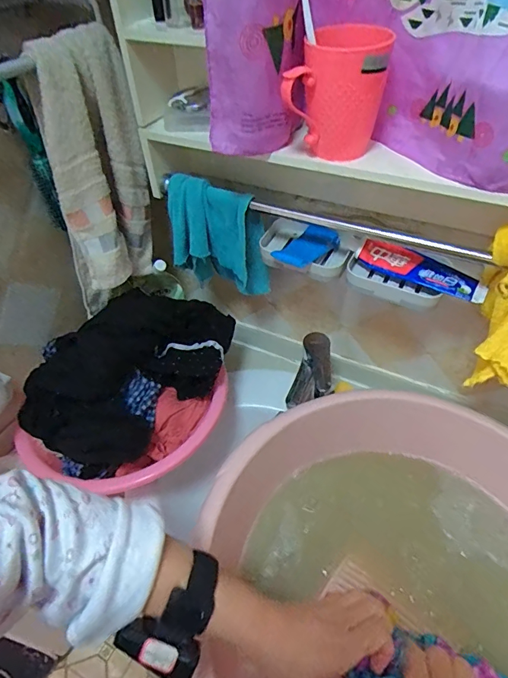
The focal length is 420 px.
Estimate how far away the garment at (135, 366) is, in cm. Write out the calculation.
Endpoints: (202, 301), (67, 475)
True size ≈ 34.9 cm
Size in the image = √((202 − 67)² + (475 − 301)²) = 220 px
Depth = focal length × true size / size in the image = 420 × 34.9 / 220 = 66.6 cm
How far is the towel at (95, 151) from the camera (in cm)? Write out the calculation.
Endpoints: (59, 31), (127, 280)
True size ≈ 36.2 cm
Size in the image = √((127 − 59)² + (280 − 31)²) = 258 px
Depth = focal length × true size / size in the image = 420 × 36.2 / 258 = 58.9 cm
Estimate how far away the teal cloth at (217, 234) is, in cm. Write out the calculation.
Endpoints: (171, 175), (266, 293)
True size ≈ 23.2 cm
Size in the image = √((266 − 171)² + (293 − 175)²) = 151 px
Depth = focal length × true size / size in the image = 420 × 23.2 / 151 = 64.5 cm
